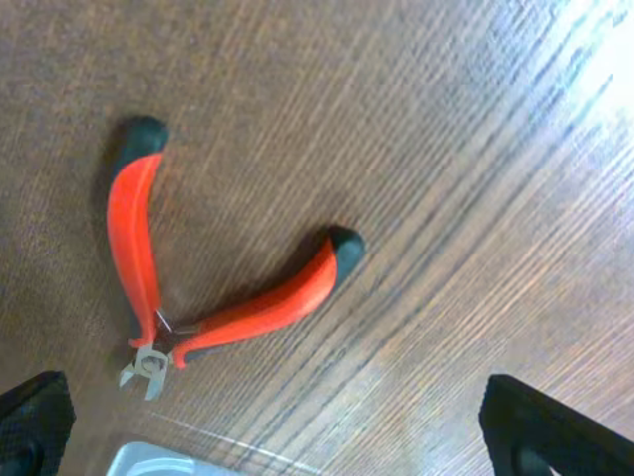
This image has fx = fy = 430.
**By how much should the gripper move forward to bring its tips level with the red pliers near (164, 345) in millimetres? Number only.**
59

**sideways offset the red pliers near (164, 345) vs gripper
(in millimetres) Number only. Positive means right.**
-41

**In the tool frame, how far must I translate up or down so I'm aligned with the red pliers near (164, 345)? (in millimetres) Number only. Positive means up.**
-34

